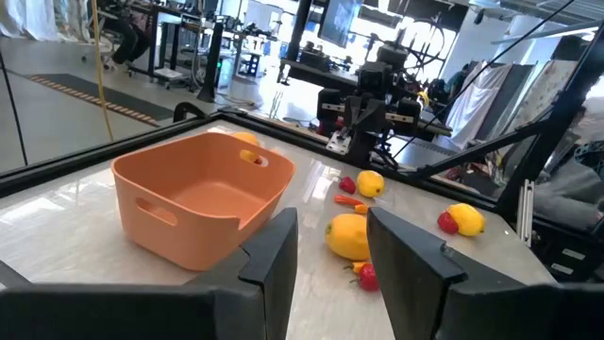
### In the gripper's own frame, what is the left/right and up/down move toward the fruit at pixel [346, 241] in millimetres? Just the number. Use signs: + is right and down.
41, 151

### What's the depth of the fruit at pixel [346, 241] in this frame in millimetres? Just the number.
373

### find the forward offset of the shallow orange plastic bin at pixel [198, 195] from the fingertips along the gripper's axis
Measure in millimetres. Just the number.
296

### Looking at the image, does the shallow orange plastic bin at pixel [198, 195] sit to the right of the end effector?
Nope

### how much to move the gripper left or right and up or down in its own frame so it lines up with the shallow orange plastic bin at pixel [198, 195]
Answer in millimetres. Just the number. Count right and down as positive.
-160, 121

